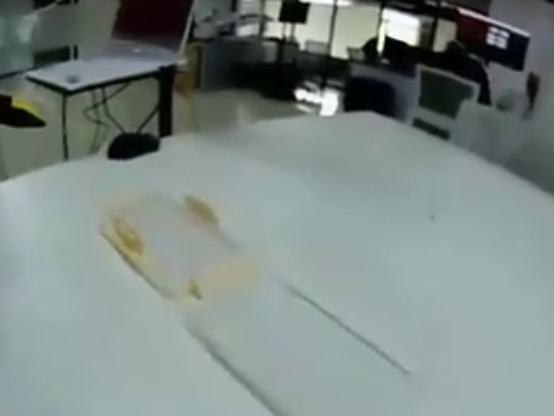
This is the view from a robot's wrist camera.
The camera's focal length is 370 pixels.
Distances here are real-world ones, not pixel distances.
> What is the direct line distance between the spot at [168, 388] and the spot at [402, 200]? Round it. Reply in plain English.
From the spot at [168, 388] to the spot at [402, 200] it is 47 centimeters.
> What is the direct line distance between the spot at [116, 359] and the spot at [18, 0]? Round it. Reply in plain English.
From the spot at [116, 359] to the spot at [18, 0] it is 634 centimeters.
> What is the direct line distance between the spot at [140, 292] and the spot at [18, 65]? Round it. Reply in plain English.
From the spot at [140, 292] to the spot at [18, 65] it is 607 centimeters.
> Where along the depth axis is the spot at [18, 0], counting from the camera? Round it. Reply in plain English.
The estimated depth of the spot at [18, 0] from the camera is 401 centimeters.
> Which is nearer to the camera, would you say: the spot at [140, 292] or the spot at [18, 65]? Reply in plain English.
Of the spot at [140, 292] and the spot at [18, 65], the one in front from the camera's view is the spot at [140, 292].
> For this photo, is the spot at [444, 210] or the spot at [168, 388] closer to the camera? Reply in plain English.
Weighing the spot at [444, 210] against the spot at [168, 388] for camera distance, the nearer is the spot at [168, 388].
